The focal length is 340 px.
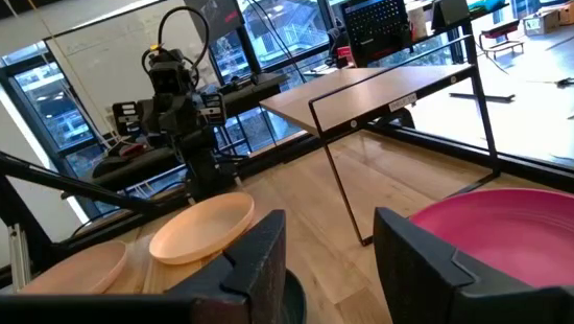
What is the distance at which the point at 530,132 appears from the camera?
2.247 meters

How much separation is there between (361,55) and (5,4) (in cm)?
322.8

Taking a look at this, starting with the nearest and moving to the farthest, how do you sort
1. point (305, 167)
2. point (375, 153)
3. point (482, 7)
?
point (375, 153) → point (305, 167) → point (482, 7)

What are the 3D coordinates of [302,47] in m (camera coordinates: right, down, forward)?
(0.176, -1.300, 3.865)

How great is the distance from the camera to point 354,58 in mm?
2446

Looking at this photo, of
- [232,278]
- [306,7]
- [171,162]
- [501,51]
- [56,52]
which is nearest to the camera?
[232,278]

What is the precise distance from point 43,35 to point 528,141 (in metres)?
4.170

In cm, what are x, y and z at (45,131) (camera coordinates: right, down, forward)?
(-239.0, -30.4, 341.8)

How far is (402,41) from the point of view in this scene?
2.464 meters

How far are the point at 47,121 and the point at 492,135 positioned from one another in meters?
3.993

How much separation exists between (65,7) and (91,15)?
22.0 centimetres

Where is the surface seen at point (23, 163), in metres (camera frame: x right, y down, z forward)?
(-0.504, 0.003, 0.661)

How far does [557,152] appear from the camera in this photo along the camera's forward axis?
1.913m

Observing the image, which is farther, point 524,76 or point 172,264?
point 524,76

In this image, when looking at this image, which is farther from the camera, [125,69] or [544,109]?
[125,69]

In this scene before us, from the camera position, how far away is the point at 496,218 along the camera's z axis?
33.6 cm

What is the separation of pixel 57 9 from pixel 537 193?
4.037m

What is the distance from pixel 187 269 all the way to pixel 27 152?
3.548 meters

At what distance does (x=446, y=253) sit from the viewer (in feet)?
0.238

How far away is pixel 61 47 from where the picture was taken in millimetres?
2945

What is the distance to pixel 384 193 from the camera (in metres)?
0.483

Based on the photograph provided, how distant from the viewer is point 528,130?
227.4cm

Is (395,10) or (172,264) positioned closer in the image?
(172,264)
